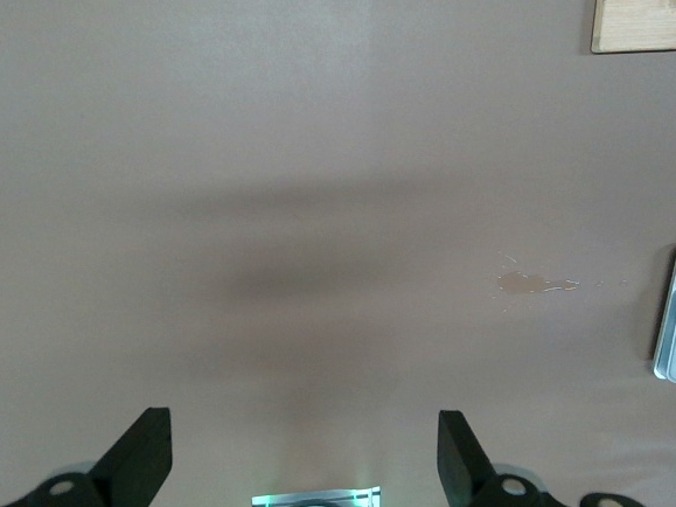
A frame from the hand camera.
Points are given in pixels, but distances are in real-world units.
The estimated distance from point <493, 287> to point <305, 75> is 35.4 centimeters.
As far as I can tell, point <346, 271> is 57.1 centimeters from the camera.
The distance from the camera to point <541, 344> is 63.1 centimeters.
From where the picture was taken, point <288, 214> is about 54.0 centimeters away.
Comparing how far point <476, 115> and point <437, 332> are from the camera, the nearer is point <476, 115>.
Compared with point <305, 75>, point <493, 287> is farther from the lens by 10.6 centimeters.
